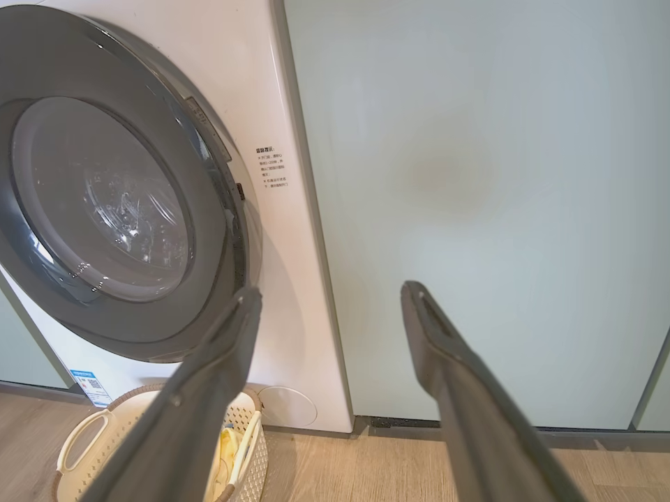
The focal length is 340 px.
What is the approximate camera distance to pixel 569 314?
412 millimetres

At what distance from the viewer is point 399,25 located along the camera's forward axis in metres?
0.300

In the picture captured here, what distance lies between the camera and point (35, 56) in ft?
1.193

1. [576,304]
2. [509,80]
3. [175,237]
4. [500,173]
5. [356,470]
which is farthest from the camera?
[356,470]

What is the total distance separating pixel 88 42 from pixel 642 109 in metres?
0.538

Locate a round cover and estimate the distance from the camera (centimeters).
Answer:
(287, 406), 59.2 centimeters

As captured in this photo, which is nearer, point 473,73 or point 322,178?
point 473,73

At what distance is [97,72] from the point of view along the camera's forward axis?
352 mm

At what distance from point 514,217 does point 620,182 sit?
0.102 m

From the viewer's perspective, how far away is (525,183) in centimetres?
34.7

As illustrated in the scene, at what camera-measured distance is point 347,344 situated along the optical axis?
1.624 feet

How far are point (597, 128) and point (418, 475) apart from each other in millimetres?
546

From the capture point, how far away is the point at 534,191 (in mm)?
350

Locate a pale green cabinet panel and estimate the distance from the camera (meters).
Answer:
[515,210], 0.362 meters

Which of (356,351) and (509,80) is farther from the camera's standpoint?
(356,351)

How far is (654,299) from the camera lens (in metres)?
0.384

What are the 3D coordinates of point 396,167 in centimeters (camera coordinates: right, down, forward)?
(6.5, -8.8, 36.1)

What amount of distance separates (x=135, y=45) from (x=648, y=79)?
49.2 cm

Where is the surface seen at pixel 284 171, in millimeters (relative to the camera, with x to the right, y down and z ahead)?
(-58, -89, 383)
